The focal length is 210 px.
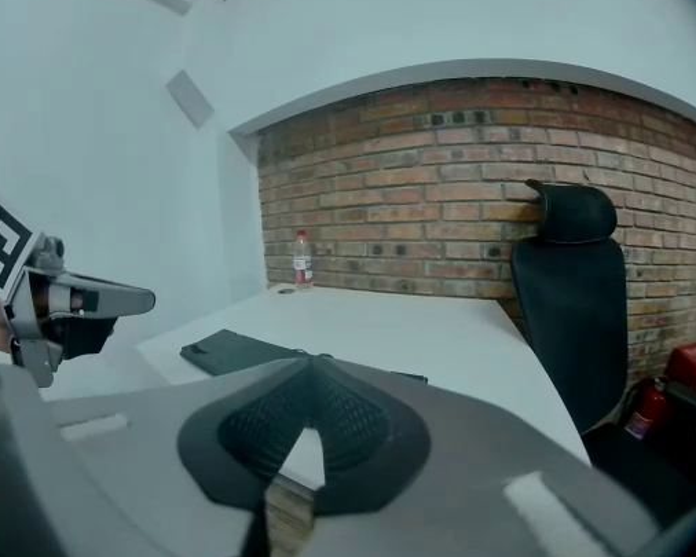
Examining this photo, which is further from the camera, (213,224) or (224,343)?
(213,224)

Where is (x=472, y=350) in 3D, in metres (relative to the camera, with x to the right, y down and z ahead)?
(0.243, 0.139, 0.379)

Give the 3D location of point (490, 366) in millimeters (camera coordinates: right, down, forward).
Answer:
(249, 153, 326)

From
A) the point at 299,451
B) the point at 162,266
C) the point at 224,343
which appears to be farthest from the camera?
the point at 162,266

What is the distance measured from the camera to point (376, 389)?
0.080 meters

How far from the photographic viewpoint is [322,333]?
18.36 inches

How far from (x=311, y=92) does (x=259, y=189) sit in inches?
18.31

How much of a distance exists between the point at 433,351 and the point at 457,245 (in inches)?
14.40

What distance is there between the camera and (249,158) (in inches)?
29.22

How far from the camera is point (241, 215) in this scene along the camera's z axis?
74.8cm

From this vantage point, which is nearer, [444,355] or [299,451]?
[299,451]

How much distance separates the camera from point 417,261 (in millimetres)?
664

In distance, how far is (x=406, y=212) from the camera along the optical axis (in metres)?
0.639

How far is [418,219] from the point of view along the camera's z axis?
0.632m

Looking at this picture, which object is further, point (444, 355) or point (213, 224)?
point (213, 224)

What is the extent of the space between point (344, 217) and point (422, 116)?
42.5 centimetres

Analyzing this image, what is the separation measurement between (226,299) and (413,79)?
99.7cm

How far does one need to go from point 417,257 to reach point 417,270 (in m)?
0.040

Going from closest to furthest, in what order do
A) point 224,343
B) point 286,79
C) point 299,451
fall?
point 299,451 < point 224,343 < point 286,79

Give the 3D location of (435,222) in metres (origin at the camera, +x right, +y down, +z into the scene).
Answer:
(0.272, -0.168, 0.616)

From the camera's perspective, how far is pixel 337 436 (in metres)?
0.087

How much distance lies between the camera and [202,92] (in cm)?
48.4

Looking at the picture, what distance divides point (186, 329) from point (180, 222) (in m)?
0.453
